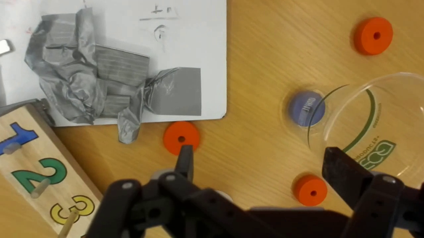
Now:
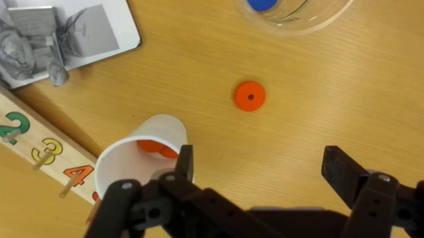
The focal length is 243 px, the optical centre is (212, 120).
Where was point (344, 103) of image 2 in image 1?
hidden
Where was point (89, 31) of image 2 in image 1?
[176, 90]
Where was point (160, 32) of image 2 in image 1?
[246, 109]
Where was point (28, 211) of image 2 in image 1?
out of view
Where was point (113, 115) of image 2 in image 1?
hidden
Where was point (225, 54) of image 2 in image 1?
[300, 146]
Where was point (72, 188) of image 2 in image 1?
out of view
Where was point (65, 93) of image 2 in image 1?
[115, 144]
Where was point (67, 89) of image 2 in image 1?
[120, 140]
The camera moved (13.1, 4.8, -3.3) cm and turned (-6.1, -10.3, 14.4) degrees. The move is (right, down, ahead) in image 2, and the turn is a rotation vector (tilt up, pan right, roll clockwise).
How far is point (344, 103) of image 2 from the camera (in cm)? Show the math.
Same point in image 1: hidden, so can't triangulate
Estimated depth ≈ 30.9 cm
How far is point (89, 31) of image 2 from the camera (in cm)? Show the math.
Same point in image 1: (176, 90)
Lens distortion: small
With the camera's turn undone = (176, 90) rotated by (6.1, 10.3, -14.4) degrees = (210, 69)
Disparity in x = 210 − 89 = 121 px
Pixels from centre = 210 − 212 = -2 px
Depth = (focal length × move right − pixels from centre × move ahead) ÷ disparity = (243 × 13.1 − (-2) × (-3.3)) ÷ 121 = (3183.3 − 6.6) ÷ 121 = 3176.7 ÷ 121 = 26.3 cm
